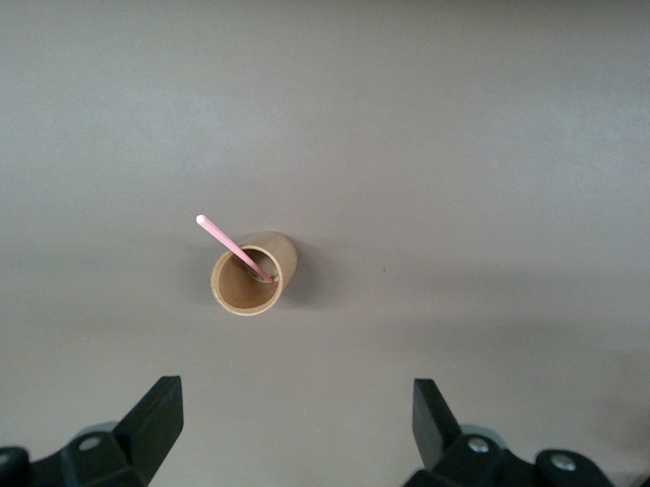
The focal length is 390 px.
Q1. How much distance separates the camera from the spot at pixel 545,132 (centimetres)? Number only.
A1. 51.2

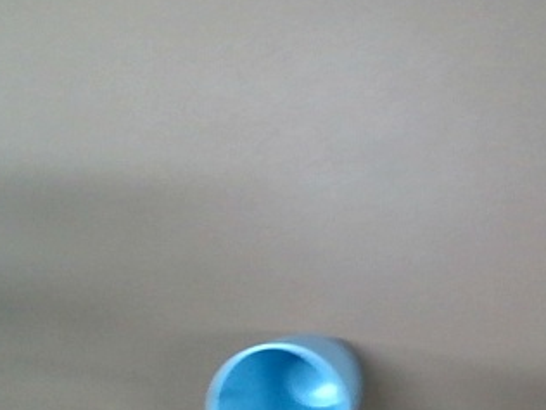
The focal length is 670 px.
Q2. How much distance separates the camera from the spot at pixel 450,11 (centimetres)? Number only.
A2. 45.7

